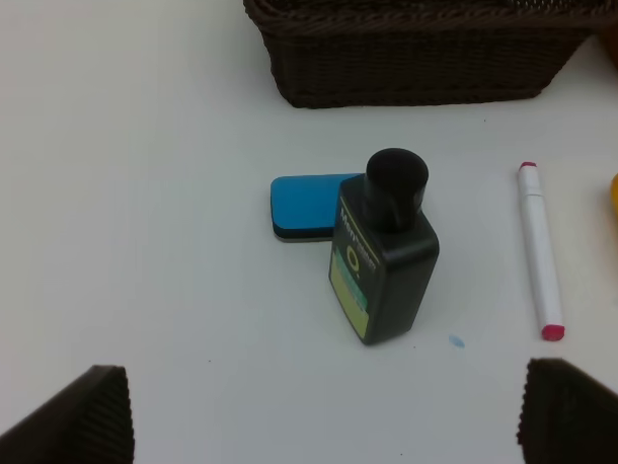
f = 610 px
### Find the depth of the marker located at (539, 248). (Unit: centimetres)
approximately 43.7 centimetres

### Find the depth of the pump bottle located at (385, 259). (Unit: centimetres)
approximately 32.2 centimetres

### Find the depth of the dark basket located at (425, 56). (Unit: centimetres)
approximately 47.8 centimetres

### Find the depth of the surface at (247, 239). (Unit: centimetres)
approximately 44.5 centimetres

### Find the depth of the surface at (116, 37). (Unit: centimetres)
approximately 56.3 centimetres

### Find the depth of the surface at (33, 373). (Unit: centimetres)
approximately 37.7 centimetres

